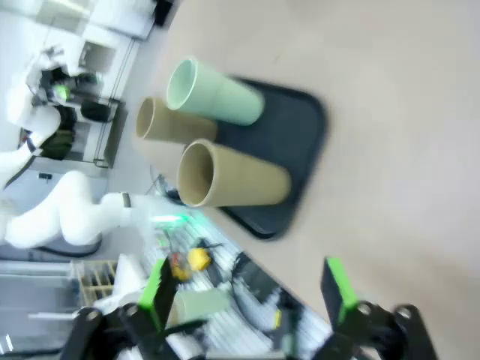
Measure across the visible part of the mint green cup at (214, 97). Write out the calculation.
Real span ≈ 7.4 cm
Endpoints: (211, 117), (220, 73)
Apparent span = √((220 - 211)² + (117 - 73)²) = 45 px
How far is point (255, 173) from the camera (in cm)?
36.8
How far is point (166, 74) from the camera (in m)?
0.80
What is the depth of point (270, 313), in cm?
61.3
